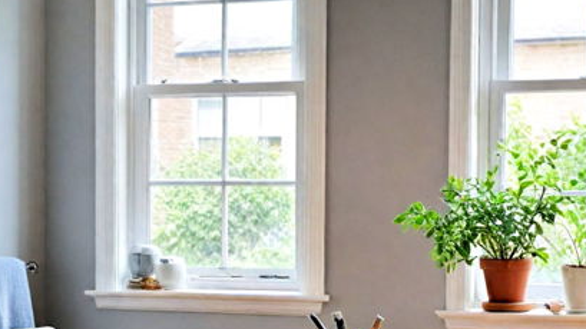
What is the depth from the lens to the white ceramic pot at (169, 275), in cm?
443.0
